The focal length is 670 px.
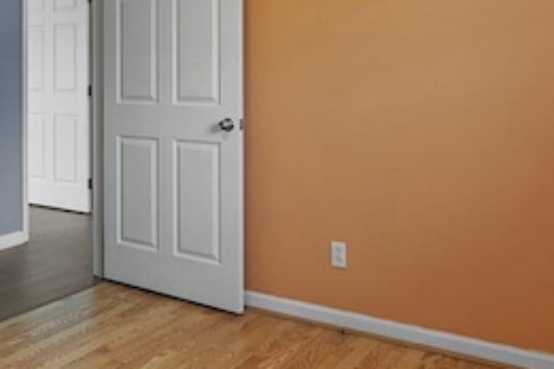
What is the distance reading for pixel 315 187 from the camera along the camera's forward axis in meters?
3.25

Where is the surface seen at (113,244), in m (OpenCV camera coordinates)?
(-0.92, 0.34, 3.71)

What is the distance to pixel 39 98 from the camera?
18.8 feet

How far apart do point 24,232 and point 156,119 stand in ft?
5.87

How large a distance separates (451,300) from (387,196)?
487 mm

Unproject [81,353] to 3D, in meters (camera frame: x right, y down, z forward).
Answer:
(-0.83, 0.70, 2.83)

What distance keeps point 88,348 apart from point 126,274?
33.0 inches

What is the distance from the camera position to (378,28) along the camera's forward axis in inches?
118

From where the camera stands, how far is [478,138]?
9.48 ft

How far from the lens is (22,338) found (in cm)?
294

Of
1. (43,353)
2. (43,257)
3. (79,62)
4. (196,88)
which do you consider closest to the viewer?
(43,353)

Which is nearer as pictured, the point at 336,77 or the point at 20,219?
the point at 336,77

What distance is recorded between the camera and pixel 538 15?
2722mm

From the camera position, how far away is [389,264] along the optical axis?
3140 millimetres

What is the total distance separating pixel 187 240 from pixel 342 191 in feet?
2.77

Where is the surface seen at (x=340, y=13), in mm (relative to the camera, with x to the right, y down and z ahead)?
(283, -782, 3056)

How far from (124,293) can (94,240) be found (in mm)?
404

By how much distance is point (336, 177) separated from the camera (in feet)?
10.5

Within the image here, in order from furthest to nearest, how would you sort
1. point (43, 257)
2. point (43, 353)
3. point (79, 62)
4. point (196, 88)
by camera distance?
point (79, 62)
point (43, 257)
point (196, 88)
point (43, 353)

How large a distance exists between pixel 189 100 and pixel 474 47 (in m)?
1.34

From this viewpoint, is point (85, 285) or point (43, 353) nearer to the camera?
point (43, 353)

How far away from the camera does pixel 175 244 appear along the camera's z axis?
3.51 meters

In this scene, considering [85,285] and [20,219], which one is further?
[20,219]
